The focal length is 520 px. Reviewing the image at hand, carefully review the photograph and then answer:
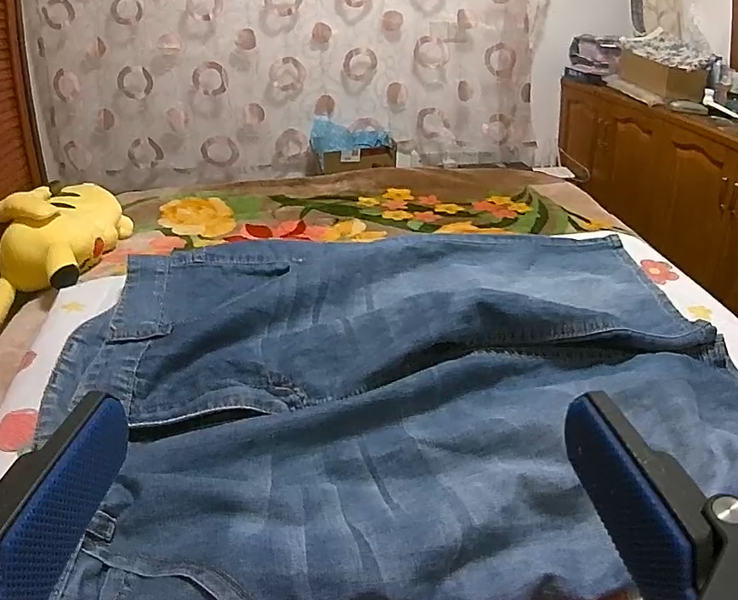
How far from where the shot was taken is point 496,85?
2063 millimetres

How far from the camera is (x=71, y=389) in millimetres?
340

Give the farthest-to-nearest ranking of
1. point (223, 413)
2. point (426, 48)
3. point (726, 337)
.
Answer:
point (426, 48), point (726, 337), point (223, 413)

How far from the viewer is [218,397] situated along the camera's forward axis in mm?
324

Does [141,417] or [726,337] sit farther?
[726,337]

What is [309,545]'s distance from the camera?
0.22 m

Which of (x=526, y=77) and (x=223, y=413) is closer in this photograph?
(x=223, y=413)

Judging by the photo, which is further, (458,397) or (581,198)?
(581,198)

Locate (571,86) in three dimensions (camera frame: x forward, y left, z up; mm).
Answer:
(2075, -918, 930)

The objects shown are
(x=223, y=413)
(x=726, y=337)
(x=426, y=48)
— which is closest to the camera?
(x=223, y=413)

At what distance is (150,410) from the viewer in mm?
325

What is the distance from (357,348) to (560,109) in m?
2.23

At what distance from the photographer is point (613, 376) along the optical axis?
332mm

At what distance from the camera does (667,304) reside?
1.448ft

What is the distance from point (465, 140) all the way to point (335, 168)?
2.070 feet

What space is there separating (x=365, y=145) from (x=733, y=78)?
4.835 feet

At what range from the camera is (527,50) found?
2000 mm

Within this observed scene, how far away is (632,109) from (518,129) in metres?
0.58

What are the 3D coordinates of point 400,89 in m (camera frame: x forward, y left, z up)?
(2.047, -0.138, 0.865)

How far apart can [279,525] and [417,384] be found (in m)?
0.13

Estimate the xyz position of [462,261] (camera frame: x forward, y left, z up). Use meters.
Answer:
(0.466, -0.085, 0.034)

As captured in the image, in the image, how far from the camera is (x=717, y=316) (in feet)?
1.41

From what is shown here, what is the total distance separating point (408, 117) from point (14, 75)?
61.30 inches
